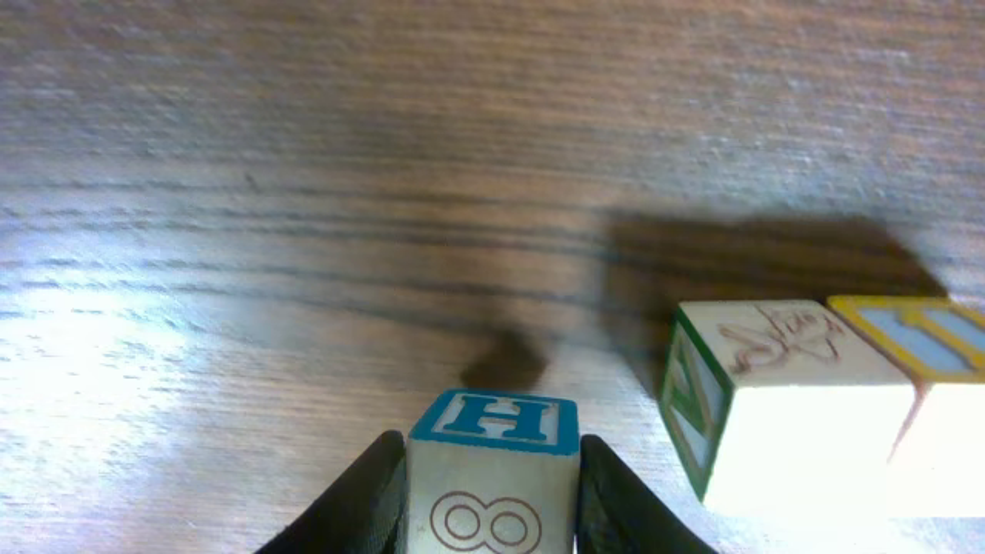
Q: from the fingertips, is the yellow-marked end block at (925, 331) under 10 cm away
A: Yes
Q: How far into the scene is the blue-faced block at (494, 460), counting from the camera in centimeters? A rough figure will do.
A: 8 cm from the camera.
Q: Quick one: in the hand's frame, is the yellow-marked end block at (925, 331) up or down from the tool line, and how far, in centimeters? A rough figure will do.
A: Go 2 cm up.
